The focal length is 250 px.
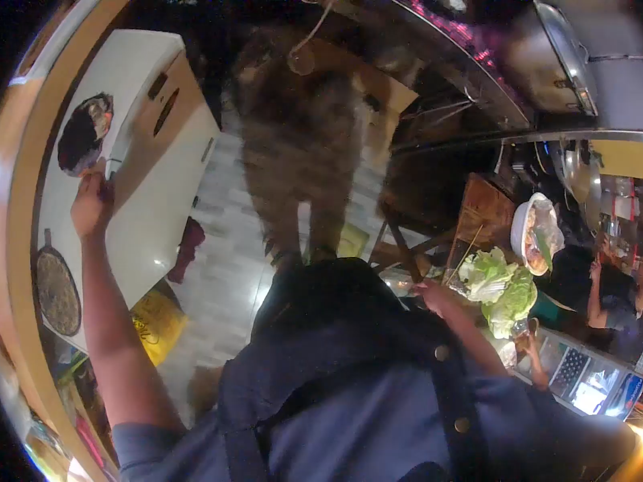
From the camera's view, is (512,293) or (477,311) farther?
(477,311)

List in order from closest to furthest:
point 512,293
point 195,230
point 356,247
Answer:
point 512,293 < point 195,230 < point 356,247

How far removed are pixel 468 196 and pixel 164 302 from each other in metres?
1.261

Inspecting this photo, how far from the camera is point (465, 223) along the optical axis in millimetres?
676

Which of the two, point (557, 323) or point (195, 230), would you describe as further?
point (557, 323)

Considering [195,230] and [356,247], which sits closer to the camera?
[195,230]

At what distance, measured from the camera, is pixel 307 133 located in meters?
1.189

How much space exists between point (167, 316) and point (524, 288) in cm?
140.2

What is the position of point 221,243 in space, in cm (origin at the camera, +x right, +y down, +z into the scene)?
(-49.6, 0.8, 115.2)

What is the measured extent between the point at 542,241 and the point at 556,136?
0.397m

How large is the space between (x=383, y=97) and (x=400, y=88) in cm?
12.5

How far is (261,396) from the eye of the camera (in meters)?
0.165

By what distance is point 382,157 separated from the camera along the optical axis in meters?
1.276

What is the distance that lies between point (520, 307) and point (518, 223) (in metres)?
0.320

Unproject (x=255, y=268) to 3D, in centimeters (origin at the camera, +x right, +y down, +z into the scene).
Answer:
(-33.5, 13.7, 121.5)

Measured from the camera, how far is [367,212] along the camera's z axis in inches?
50.85

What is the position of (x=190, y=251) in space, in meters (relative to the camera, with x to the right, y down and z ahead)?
(-0.649, 0.043, 1.093)

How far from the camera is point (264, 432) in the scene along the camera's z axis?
143mm

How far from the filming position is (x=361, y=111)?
122.4 centimetres

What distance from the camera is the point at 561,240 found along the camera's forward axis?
2.175 feet

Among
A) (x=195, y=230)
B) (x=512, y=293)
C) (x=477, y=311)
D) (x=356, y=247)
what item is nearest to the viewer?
(x=512, y=293)

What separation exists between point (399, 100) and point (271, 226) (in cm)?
102.3

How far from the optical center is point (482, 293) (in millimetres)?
650
